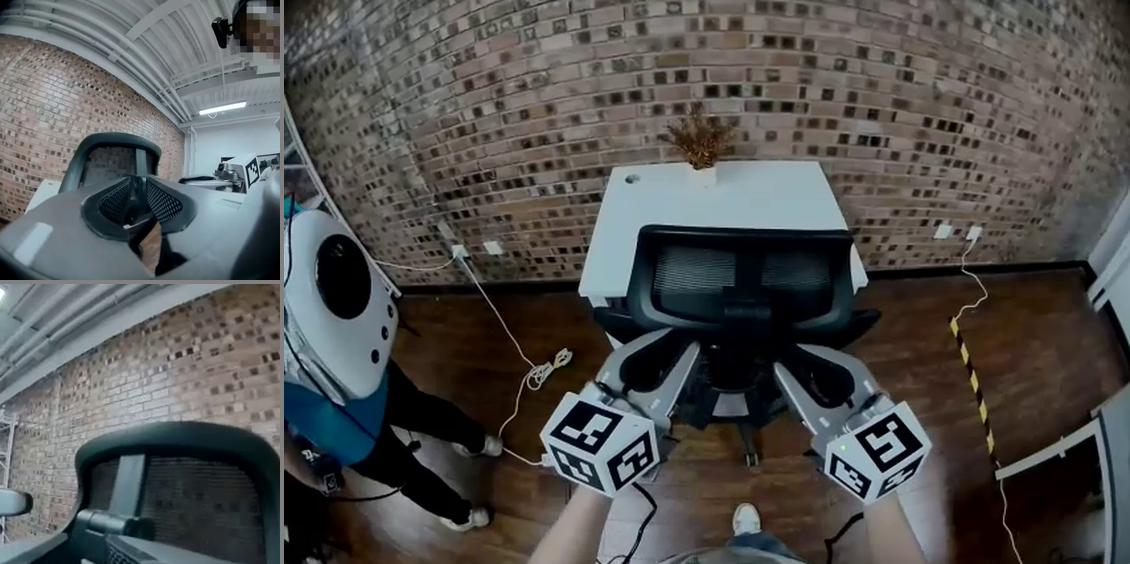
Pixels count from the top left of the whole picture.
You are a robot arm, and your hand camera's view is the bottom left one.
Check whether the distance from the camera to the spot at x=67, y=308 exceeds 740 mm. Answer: Yep.
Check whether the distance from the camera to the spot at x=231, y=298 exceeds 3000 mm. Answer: Nope.
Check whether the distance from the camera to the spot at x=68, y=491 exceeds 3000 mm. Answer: Nope.
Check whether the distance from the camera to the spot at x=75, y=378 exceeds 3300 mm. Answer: Nope.
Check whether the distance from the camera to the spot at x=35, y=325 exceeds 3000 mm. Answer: Nope.
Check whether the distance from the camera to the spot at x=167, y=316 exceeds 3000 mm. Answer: Nope.
